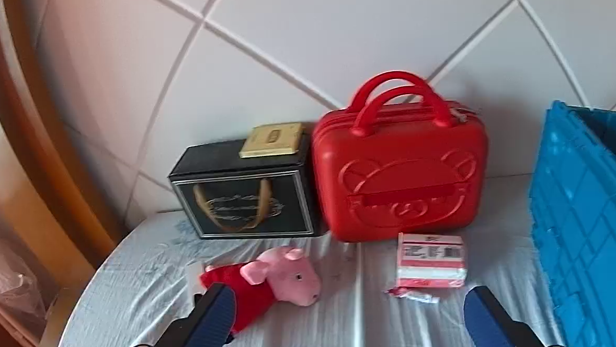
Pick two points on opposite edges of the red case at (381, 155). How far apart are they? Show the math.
Actual size ≈ 28.6 cm
Opposite edges: (313, 164), (488, 142)
Size in the image = √((488 - 313)² + (164 - 142)²) = 176 px
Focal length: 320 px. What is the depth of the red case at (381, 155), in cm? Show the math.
Distance = focal length · actual size / size in the image = 320 · 28.6 / 176 = 52.0 cm
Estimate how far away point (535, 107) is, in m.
0.62
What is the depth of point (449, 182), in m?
0.52
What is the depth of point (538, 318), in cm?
44.9
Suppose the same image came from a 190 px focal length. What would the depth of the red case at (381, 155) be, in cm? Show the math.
Distance = focal length · actual size / size in the image = 190 · 28.6 / 176 = 30.9 cm
